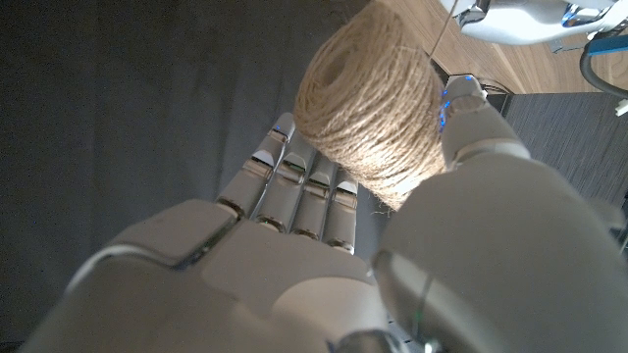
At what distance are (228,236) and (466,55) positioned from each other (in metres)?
0.786

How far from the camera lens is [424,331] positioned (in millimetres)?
47

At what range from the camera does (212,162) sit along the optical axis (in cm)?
44.6

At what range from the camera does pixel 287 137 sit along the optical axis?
5.19 inches

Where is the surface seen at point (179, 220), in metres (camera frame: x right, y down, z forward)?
(-0.042, 0.010, 0.067)

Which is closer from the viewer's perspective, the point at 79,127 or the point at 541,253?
the point at 541,253

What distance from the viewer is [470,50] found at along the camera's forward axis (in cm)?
58.7

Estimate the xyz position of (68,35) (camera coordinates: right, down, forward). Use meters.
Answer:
(-0.368, -0.203, 0.322)

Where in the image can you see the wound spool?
(372, 98)

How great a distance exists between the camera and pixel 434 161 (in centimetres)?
10.3

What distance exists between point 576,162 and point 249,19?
1.955m

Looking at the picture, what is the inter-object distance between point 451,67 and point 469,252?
2.757ft

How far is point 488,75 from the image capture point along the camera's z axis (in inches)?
26.59

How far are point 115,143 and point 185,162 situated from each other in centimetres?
10.8

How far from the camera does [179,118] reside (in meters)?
0.404

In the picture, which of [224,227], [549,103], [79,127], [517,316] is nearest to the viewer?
[517,316]

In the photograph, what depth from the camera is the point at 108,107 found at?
14.20 inches

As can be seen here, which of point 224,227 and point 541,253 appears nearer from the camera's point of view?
point 541,253
